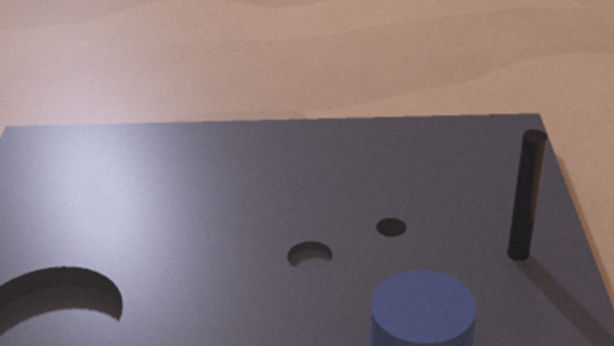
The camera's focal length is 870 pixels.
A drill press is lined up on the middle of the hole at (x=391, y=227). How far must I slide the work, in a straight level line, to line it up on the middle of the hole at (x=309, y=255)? 0.028m.
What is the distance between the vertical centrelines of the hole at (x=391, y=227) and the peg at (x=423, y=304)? 0.060m.
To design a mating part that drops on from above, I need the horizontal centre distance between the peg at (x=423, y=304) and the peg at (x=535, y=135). 0.056m.
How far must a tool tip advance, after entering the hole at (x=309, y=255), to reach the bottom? 0.003m.
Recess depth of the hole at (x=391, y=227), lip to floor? 0.006m.
